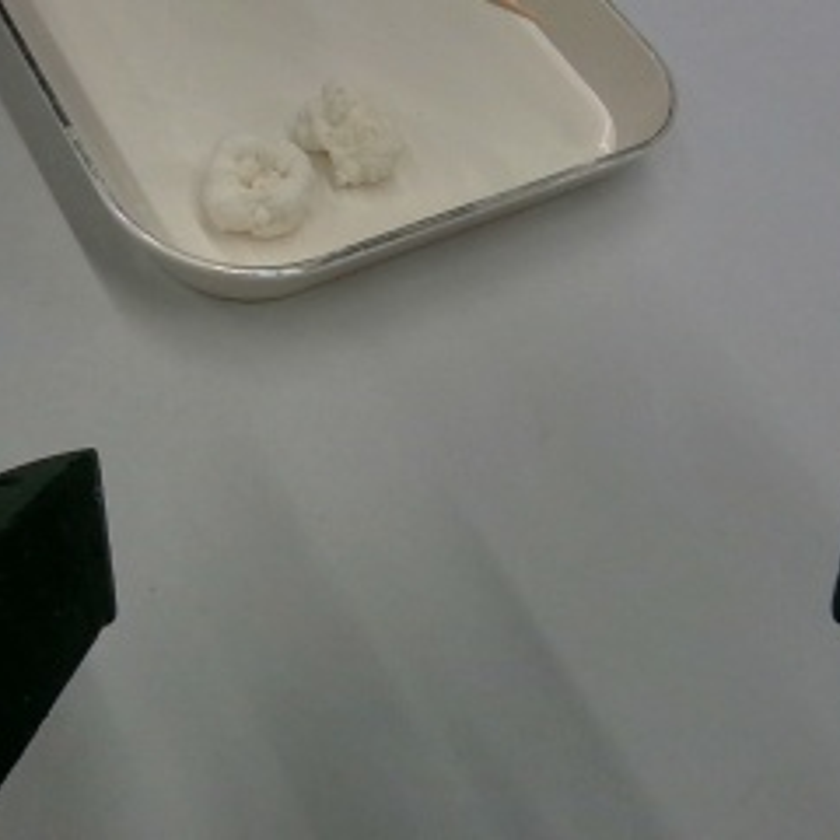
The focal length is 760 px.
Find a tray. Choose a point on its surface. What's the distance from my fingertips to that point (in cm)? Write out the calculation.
Where the fingertips would meet: pixel (460, 477), depth ≈ 11.2 cm
Tray: pixel (523, 96), depth ≈ 20.8 cm
Ahead = object depth − fingertip depth = 20.8 − 11.2 = 9.6 cm
Right of the fingertips ≈ 2.5 cm
Down from the fingertips ≈ -9.8 cm
Straight-line distance = √(ahead² + right² + down²) = √(9.6² + 2.5² + (-9.8)²) = 13.9 cm
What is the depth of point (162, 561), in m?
0.133
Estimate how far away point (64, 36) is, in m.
0.179
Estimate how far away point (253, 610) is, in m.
0.133
